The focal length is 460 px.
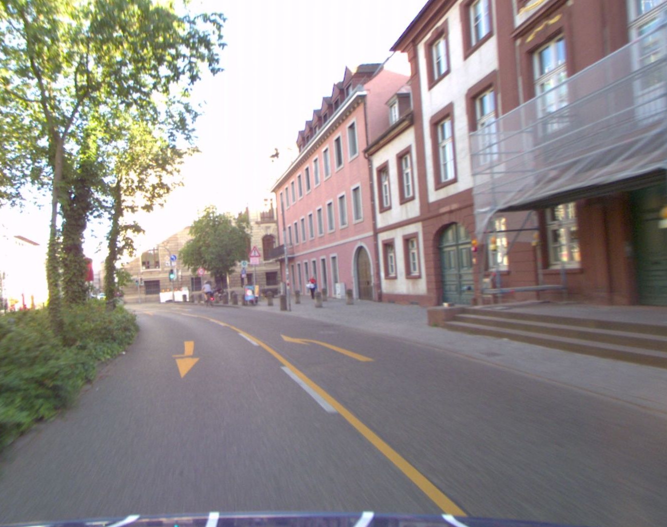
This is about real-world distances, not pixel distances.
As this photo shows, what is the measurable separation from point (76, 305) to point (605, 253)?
43.7ft

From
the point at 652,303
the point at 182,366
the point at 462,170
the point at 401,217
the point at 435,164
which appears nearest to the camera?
the point at 182,366

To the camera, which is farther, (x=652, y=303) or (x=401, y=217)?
(x=401, y=217)

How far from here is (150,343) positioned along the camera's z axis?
1241cm

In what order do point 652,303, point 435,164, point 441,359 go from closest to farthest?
point 441,359 → point 652,303 → point 435,164

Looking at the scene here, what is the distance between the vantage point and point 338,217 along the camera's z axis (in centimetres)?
3047

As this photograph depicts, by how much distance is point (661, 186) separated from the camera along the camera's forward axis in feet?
33.0

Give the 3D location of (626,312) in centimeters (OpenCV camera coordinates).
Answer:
(579, 108, 1141)

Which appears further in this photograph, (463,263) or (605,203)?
(463,263)

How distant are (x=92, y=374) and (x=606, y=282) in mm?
10903

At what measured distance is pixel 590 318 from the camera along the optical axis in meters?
10.6

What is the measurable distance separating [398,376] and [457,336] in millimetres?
4740

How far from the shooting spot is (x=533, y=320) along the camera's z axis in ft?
35.7

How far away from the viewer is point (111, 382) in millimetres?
7223

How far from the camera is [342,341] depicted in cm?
1262

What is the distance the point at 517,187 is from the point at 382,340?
15.3ft

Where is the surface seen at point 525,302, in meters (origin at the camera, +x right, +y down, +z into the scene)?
(4.98, 1.12, 14.37)

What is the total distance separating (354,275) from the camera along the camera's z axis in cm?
2838

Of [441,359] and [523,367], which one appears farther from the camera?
[441,359]

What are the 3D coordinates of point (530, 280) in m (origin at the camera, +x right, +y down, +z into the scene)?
(4.99, 0.50, 14.13)

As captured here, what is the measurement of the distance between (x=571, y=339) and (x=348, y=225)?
1984 centimetres

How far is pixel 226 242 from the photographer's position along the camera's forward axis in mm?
34748

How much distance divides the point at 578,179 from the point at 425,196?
8.56m
